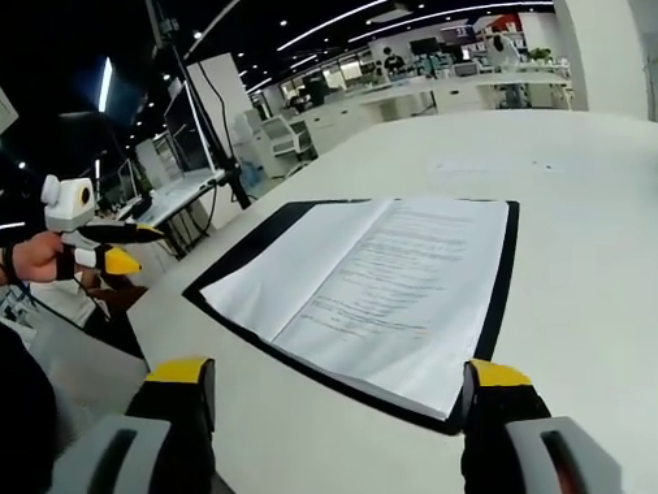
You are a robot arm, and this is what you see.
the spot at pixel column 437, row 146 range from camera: 0.63m.
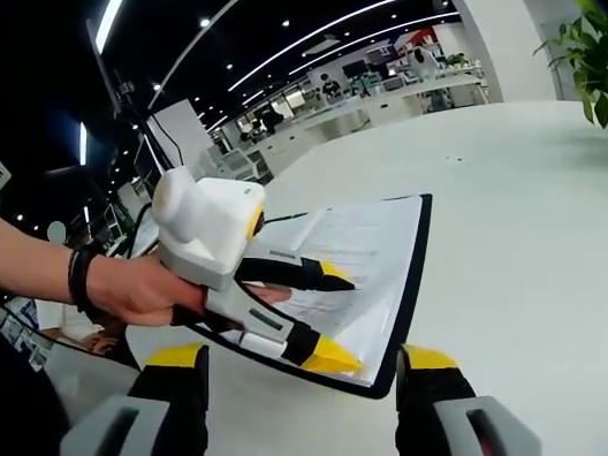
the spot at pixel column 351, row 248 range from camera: 0.33m.
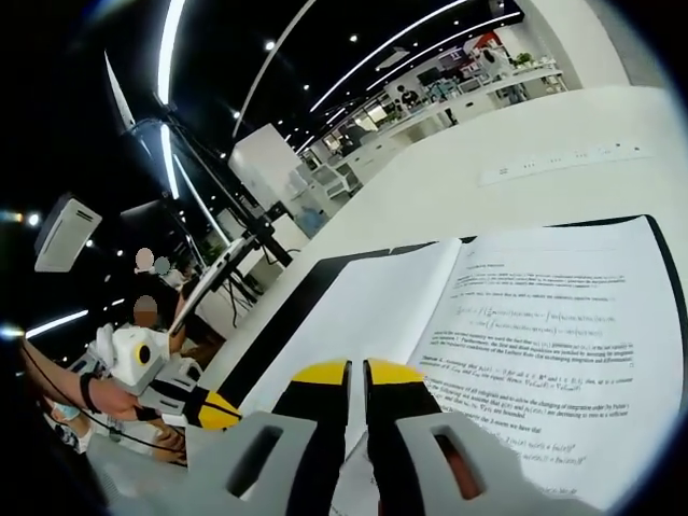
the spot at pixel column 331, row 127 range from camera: 5.03m.
